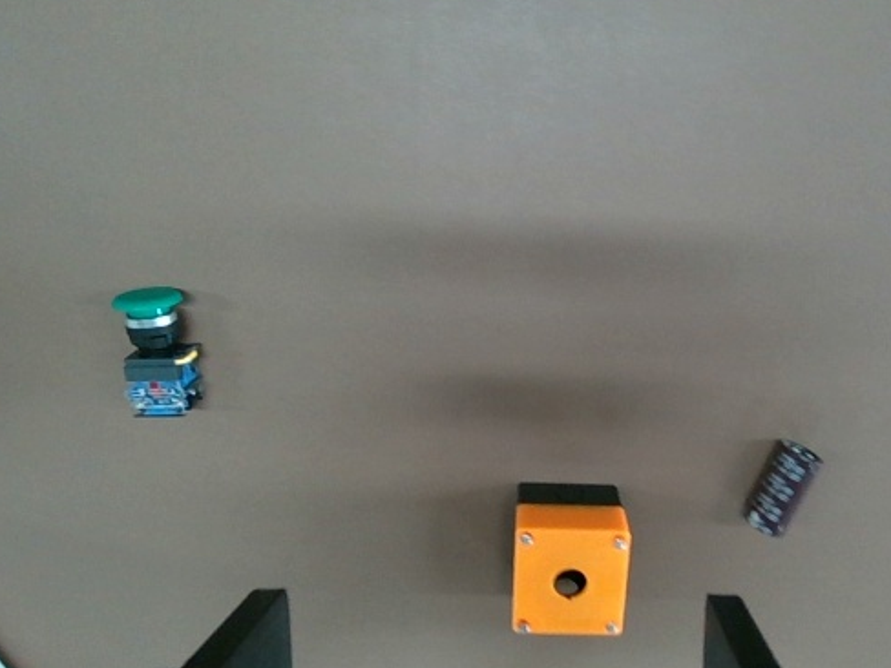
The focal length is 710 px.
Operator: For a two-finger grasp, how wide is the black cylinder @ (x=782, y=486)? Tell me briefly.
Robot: About 3.4 cm, judging by the image.
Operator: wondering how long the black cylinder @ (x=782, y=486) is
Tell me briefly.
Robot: Approximately 6.4 cm.
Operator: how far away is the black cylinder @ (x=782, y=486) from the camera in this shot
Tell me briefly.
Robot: About 47.9 cm.
